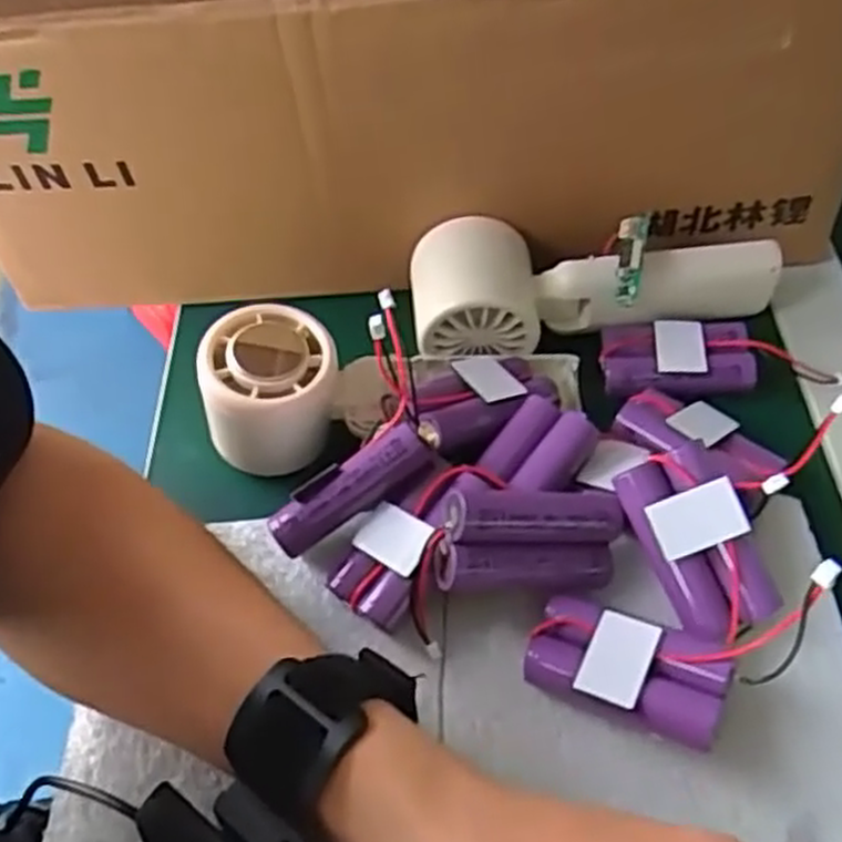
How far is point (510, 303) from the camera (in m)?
0.38
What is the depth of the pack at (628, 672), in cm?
30.0
